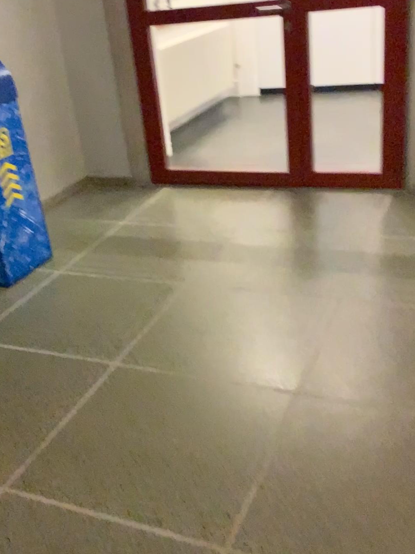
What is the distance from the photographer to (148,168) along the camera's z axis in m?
4.38

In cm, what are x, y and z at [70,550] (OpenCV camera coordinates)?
(-36, 73, 178)

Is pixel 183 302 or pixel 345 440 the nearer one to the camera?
pixel 345 440

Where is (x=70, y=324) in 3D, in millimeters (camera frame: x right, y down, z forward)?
(-593, 206, 2865)

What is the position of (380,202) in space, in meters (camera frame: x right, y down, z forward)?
(0.99, -0.43, 3.82)

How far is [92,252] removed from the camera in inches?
141

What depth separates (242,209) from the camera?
404 cm

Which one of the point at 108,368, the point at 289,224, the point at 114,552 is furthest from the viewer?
the point at 289,224

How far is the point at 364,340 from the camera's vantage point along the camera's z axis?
254 cm

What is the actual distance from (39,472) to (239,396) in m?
0.70

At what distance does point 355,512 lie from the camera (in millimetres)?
1791

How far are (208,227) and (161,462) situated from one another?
1.95 metres

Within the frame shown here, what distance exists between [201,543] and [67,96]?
3427 millimetres

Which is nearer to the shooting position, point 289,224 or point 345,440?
point 345,440

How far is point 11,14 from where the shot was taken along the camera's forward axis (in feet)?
12.6

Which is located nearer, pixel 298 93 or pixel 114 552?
pixel 114 552

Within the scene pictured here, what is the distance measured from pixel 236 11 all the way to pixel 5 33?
53.7 inches

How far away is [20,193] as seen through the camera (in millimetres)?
3308

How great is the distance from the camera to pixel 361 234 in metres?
3.46

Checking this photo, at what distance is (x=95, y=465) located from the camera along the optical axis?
2.05 metres

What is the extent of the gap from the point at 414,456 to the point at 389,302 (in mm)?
938

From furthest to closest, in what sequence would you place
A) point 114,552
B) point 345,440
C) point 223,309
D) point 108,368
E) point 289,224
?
point 289,224
point 223,309
point 108,368
point 345,440
point 114,552

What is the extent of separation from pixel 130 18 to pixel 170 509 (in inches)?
123
